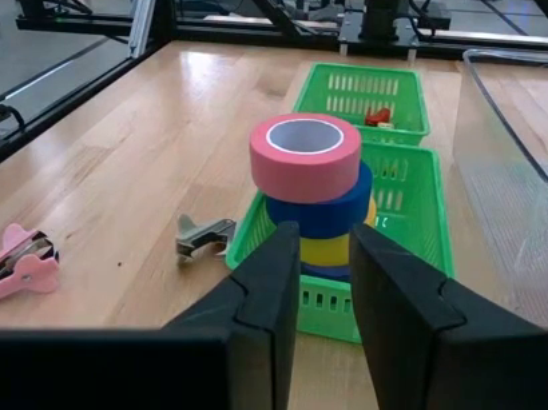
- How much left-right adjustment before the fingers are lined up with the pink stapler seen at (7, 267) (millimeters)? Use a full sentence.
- The lateral shift required before the jaws line up with the pink stapler seen at (7, 267) is 182 mm to the left.
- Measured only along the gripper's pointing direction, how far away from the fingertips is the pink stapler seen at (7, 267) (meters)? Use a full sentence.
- For the fingertips to be even with the pink stapler seen at (7, 267), the arm must advance 0.129 m.
